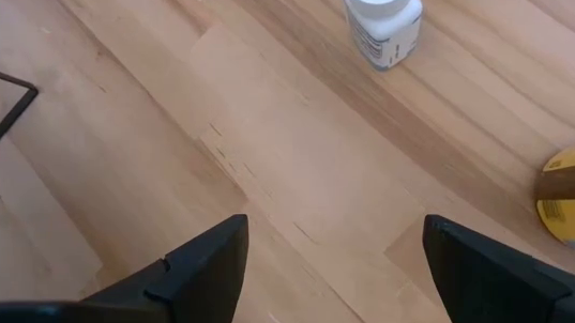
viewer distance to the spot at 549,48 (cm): 24
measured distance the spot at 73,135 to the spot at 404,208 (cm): 31
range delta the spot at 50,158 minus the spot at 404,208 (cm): 10
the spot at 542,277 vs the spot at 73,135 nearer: spot at 542,277
